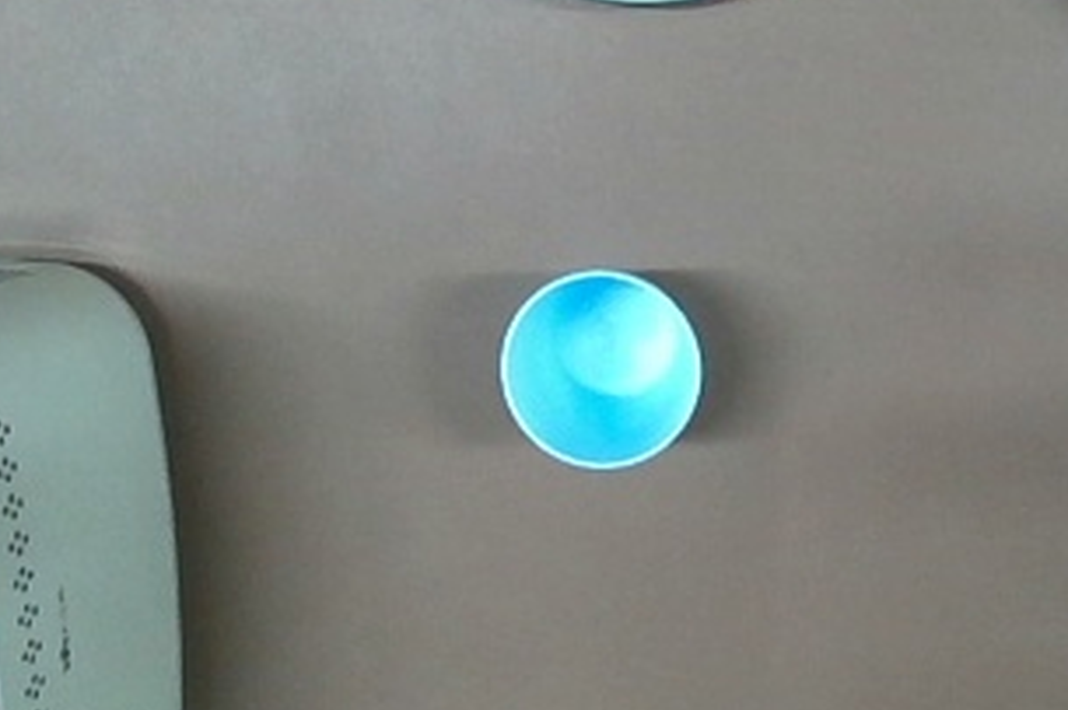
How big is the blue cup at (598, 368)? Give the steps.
True size ≈ 8.3 cm
Opposite edges: (502, 368), (702, 368)
Size in pixels = 702 − 502 = 200 px
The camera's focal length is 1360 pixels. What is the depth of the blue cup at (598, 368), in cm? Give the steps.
Distance from the camera = focal length × true size ÷ size in pixels = 1360 × 8.3 ÷ 200 = 56.4 cm
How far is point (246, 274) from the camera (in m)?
0.603
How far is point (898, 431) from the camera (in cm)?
60.6
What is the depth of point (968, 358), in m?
0.600
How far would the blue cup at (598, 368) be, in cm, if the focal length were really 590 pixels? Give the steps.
Distance from the camera = focal length × true size ÷ size in pixels = 590 × 8.3 ÷ 200 = 24.5 cm
